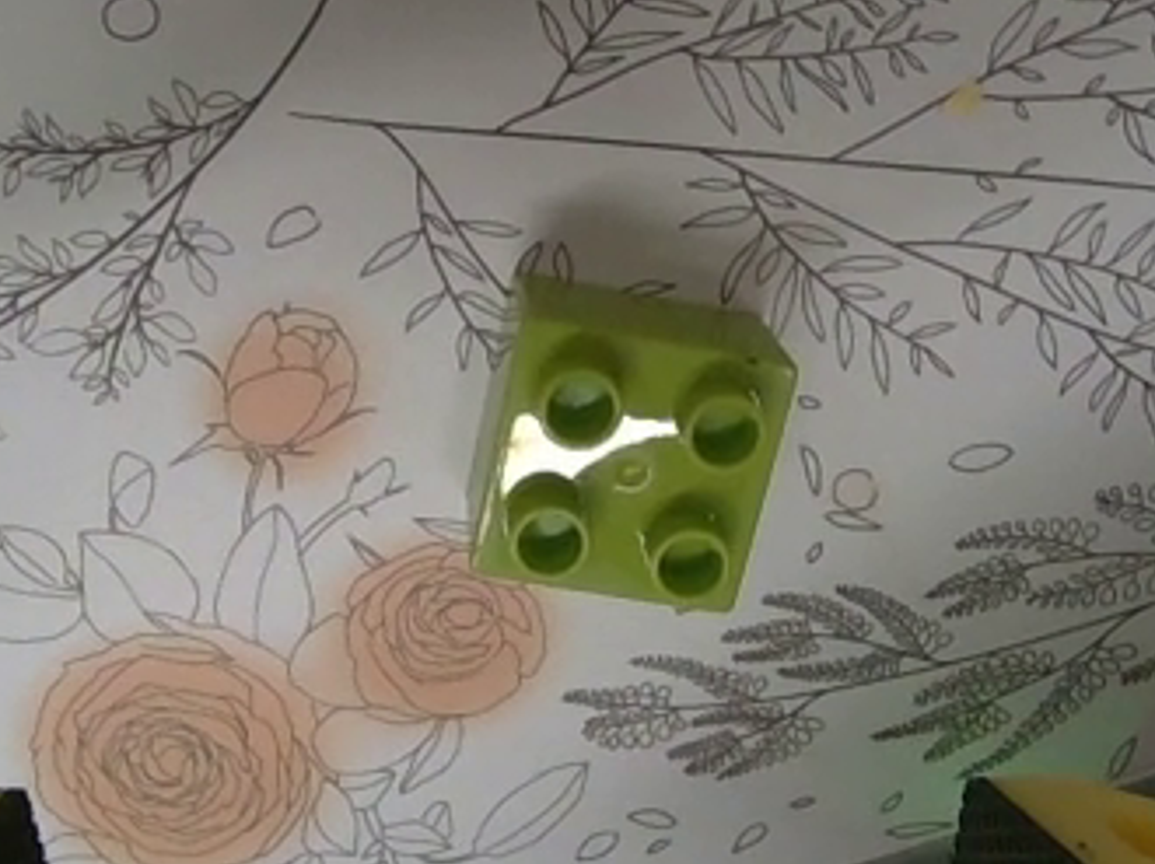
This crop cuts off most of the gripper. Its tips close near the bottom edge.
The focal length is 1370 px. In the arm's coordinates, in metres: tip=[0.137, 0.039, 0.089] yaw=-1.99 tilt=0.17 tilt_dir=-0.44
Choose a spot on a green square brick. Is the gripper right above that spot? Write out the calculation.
Green square brick: at (635, 428)
Going straight down, the gripper lands at: (492, 492)
Offset right in the picture ≈ 0.016 m
Offset up in the picture ≈ 0.007 m
Picture right, in the arm's axes = (cos(yaw), sin(yaw)) = (cos(-1.99), sin(-1.99)) = (-0.407, -0.913)
Picture up, in the arm's axes = (-sin(yaw), cos(yaw)) = (0.913, -0.407)
Move = offset right · picture right + offset up · picture up = 0.016 · (-0.407, -0.913) + 0.007 · (0.913, -0.407) = (0.000, -0.017) m
New position = tip + move = (0.137, 0.039) + (0.000, -0.017) = (0.137, 0.022) m
Distance to move = √(0.000² + (-0.017)²) = 0.017 m
Lined up (within 0.02 m)? 0.017 < 0.02, so yes
